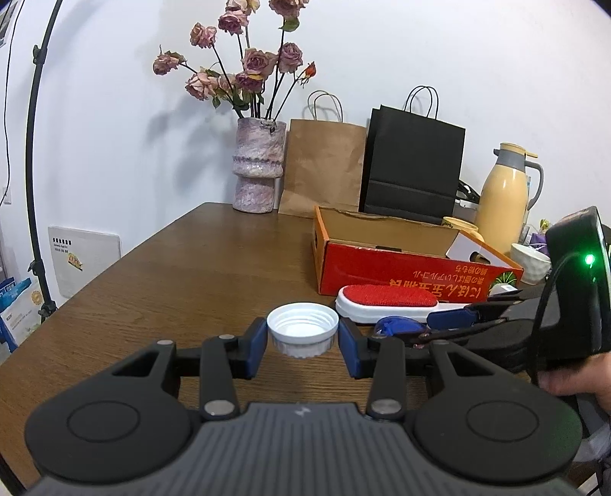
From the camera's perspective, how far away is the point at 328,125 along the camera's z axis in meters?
0.69

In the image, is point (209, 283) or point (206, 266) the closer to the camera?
point (209, 283)

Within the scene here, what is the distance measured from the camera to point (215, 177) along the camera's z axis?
78.7 cm

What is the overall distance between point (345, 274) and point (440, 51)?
2.613 ft

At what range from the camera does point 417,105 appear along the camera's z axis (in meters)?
0.70

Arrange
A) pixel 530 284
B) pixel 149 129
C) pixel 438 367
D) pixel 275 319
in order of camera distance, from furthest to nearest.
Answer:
pixel 149 129 → pixel 530 284 → pixel 275 319 → pixel 438 367

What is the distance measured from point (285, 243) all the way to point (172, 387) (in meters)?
0.46

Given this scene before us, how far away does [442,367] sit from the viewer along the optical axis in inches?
2.97

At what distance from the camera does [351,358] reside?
4.27 inches

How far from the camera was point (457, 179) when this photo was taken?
667 mm

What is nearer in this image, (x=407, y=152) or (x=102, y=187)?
(x=407, y=152)

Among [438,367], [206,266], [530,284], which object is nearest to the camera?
[438,367]

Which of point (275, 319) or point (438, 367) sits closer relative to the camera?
point (438, 367)

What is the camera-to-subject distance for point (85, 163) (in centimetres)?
75.1

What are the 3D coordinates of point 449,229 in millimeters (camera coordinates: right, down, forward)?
(315, -55, 561)

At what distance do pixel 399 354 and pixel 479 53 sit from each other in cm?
102.2

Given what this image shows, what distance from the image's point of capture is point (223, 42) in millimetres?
638

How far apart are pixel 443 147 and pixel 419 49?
0.33 metres

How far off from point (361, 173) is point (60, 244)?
116.8 cm

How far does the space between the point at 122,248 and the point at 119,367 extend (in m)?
0.99

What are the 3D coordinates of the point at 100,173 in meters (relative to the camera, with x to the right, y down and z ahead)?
(-0.702, -0.278, 0.768)

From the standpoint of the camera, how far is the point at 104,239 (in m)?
0.84

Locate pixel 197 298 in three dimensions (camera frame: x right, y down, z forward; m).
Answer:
(-0.123, 0.051, 0.311)
